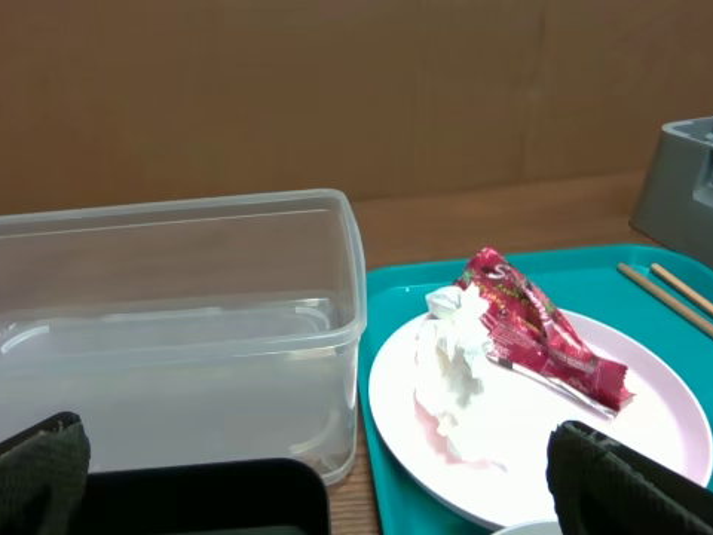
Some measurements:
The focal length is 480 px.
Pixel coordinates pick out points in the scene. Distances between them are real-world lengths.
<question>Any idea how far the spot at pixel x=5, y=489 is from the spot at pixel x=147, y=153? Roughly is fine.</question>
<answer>56 centimeters or so.</answer>
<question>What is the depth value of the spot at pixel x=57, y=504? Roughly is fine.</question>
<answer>I'd estimate 8 centimeters.</answer>
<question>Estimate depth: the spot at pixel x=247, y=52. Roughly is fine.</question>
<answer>I'd estimate 52 centimeters.</answer>
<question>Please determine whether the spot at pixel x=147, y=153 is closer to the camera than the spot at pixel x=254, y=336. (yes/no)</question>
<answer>No</answer>
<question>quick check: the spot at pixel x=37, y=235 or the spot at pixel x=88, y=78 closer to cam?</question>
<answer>The spot at pixel x=37, y=235, it seems.</answer>
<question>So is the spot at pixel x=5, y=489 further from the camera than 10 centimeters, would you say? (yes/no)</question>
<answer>No</answer>
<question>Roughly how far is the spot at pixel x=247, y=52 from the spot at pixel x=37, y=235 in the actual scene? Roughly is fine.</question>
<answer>About 30 centimeters, straight-line.</answer>
